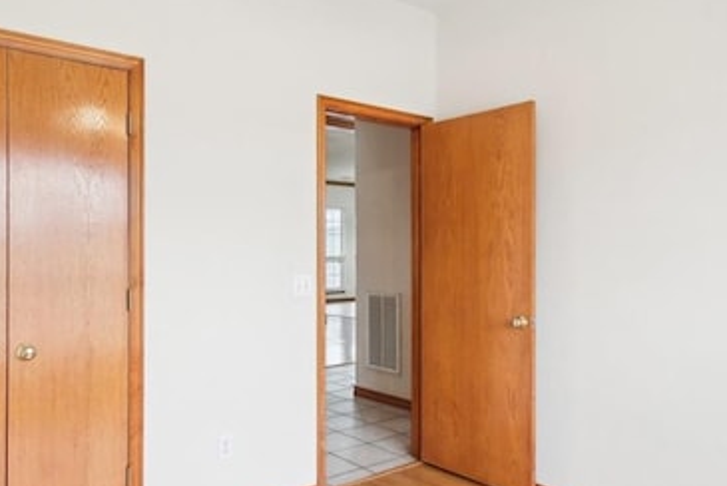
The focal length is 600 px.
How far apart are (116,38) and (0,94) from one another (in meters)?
0.53

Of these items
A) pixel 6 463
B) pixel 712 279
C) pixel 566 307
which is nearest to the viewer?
pixel 6 463

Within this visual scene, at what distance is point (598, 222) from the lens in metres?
3.00

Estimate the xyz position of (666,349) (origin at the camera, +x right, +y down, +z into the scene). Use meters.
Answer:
(1.35, 0.48, 2.75)

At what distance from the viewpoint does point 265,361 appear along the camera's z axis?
2928 millimetres

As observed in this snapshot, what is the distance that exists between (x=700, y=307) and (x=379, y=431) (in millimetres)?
2343

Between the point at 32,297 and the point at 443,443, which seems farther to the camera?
the point at 443,443

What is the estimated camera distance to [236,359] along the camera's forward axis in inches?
111

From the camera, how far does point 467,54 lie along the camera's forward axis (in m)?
3.60

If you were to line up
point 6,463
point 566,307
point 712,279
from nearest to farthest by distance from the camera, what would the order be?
point 6,463, point 712,279, point 566,307

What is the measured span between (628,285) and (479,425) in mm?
1093

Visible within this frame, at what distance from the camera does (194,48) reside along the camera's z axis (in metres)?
2.69

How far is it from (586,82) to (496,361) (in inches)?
58.7

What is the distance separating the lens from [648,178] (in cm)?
282

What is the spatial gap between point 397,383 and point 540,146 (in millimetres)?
2460

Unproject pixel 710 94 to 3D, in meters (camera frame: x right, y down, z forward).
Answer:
(1.45, -0.62, 2.62)

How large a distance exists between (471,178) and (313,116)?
0.93 meters

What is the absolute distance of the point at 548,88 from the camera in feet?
10.6

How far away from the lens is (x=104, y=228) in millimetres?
2401

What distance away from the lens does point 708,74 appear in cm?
263

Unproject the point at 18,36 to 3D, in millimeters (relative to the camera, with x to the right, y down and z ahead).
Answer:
(-1304, -777, 2201)

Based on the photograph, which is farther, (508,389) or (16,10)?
(508,389)

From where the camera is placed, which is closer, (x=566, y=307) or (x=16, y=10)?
(x=16, y=10)
